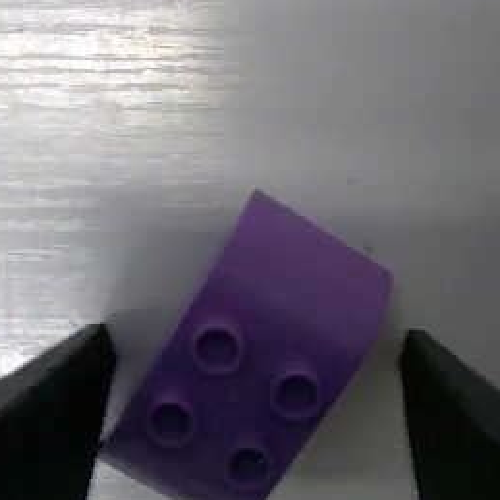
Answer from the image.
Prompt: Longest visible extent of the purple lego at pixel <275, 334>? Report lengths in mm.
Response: 55 millimeters

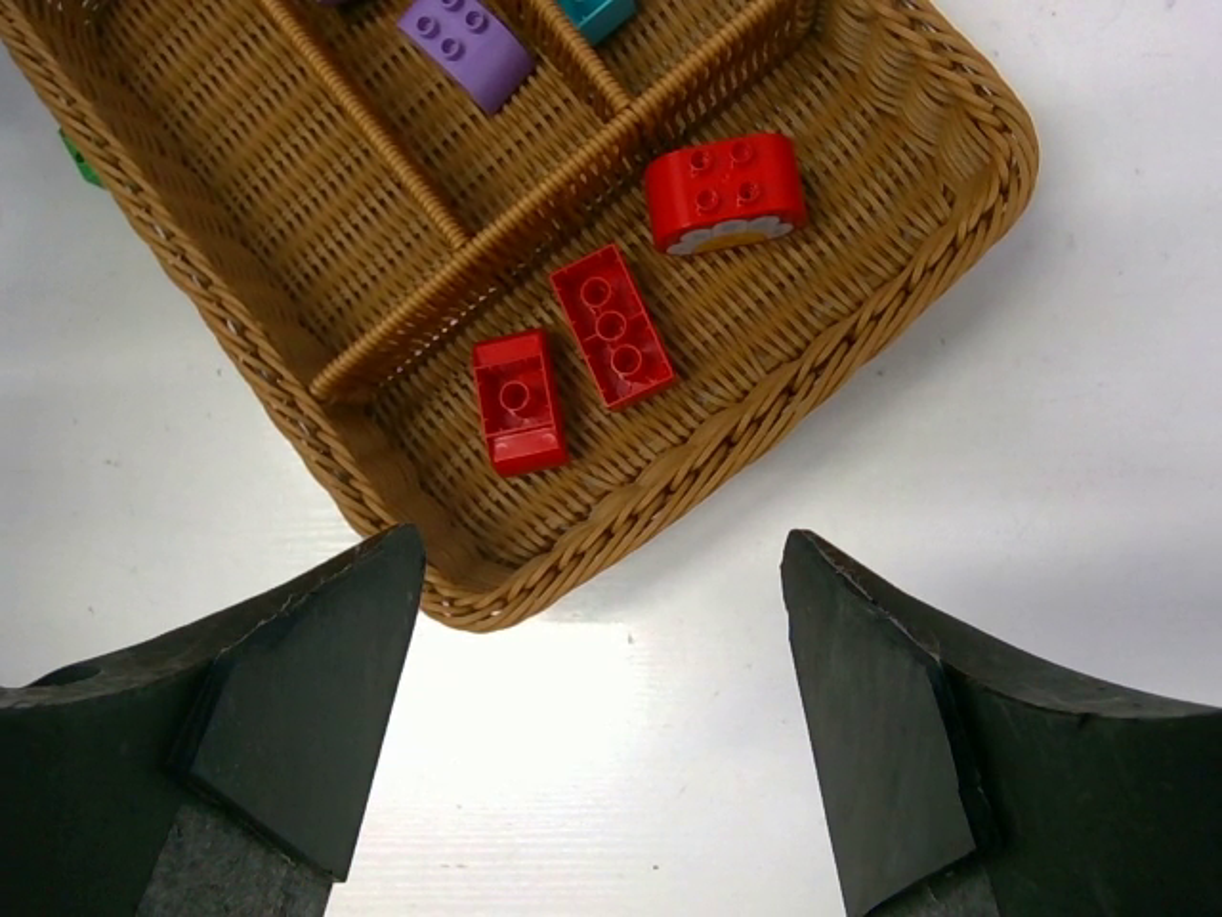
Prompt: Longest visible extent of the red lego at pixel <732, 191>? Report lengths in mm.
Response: 60 millimeters

